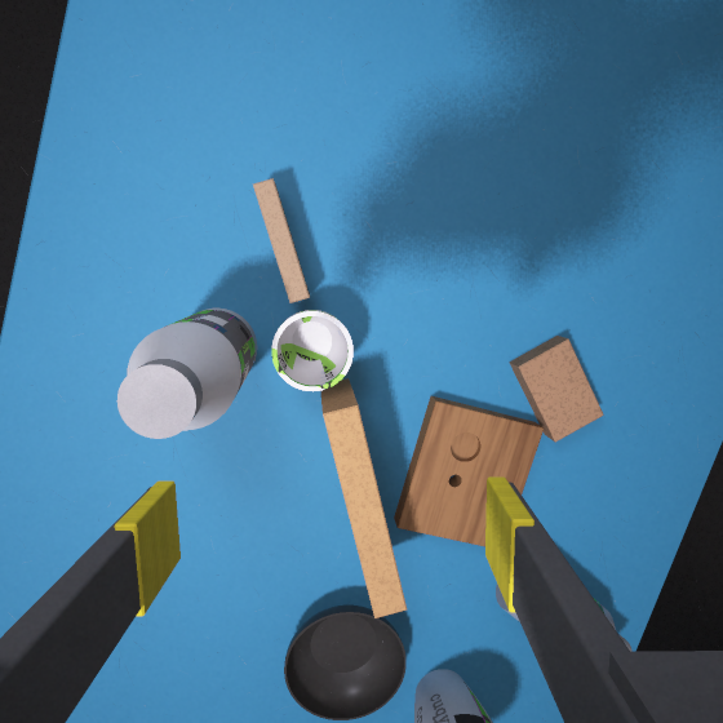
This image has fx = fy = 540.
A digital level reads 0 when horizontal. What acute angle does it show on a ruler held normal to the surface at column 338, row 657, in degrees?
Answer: 90
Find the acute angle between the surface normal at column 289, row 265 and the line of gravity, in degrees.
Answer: 1
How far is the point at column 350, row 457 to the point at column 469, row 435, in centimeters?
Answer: 10.7
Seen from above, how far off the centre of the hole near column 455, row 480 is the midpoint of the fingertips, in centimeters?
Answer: 12.1
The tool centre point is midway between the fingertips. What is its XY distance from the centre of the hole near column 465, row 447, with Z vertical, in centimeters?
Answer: 11.3
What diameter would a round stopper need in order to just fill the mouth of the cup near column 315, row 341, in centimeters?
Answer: 4.2
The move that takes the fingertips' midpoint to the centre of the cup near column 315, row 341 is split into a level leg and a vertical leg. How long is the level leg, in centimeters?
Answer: 1.9
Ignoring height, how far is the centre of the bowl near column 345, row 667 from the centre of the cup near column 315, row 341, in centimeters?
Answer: 22.7
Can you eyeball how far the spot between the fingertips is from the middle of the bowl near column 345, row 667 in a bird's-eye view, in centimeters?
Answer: 20.8
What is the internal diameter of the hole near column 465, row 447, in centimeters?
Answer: 2.1
